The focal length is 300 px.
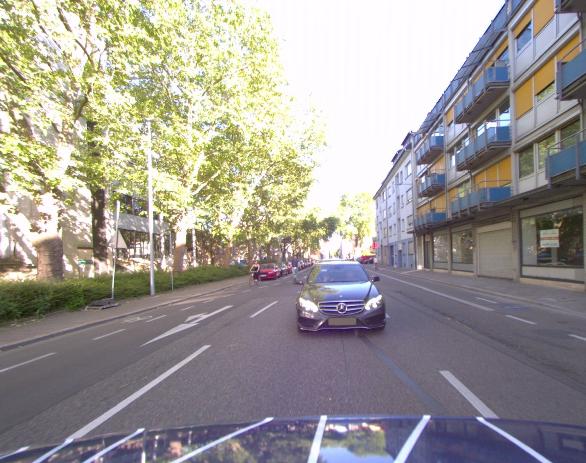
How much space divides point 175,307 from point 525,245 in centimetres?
1564

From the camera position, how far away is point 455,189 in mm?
20084

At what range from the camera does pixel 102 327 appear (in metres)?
9.47

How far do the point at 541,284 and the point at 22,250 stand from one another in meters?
26.8

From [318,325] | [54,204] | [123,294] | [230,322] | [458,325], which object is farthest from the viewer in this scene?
[123,294]

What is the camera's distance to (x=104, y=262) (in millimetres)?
24081

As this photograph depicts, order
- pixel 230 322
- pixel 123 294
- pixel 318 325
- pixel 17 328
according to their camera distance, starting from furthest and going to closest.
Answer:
pixel 123 294 > pixel 17 328 > pixel 230 322 > pixel 318 325

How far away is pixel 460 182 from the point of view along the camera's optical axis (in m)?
19.1

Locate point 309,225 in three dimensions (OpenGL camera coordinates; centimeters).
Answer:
(305, 79, -5063)

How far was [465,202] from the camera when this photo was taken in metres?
15.3

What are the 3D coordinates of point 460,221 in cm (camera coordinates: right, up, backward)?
(1089, 62, -1873)

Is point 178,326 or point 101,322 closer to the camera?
point 178,326

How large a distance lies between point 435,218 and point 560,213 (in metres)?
11.0

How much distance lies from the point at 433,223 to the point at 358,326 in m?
18.4

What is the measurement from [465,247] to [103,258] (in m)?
28.6

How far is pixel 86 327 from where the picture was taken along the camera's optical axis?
9.09m

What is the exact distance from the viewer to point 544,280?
11.1 meters

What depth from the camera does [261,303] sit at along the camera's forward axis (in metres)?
12.2

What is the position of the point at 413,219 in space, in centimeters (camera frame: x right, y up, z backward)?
(1206, 116, -2930)

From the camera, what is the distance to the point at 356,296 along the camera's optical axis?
589 centimetres

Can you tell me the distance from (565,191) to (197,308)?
13.9 meters

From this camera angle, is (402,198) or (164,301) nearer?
(164,301)

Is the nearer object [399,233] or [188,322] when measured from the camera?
[188,322]
